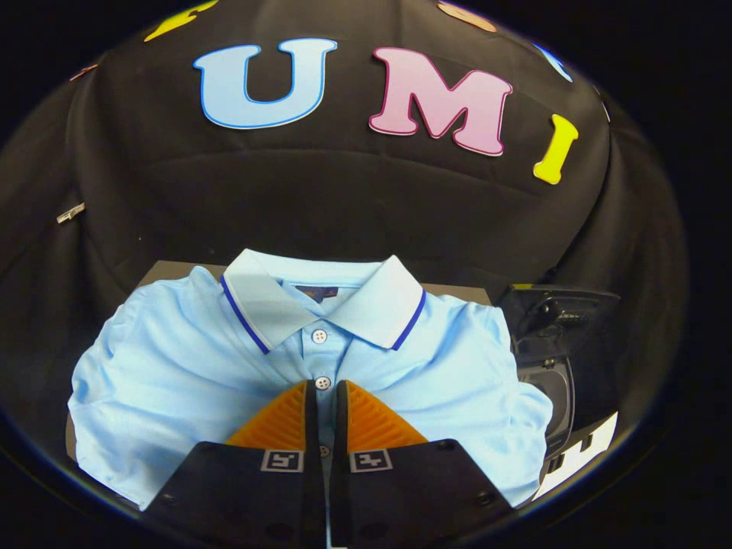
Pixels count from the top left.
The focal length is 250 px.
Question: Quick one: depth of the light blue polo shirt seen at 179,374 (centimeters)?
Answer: 12.2 cm

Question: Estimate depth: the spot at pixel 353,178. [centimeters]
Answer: 57.1 cm

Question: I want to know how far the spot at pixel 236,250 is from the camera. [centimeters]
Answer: 68.0 cm

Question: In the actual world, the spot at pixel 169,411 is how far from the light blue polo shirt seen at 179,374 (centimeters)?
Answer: 3.4 cm

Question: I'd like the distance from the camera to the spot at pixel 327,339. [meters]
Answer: 0.164 m

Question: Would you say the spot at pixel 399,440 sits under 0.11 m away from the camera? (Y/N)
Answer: Y

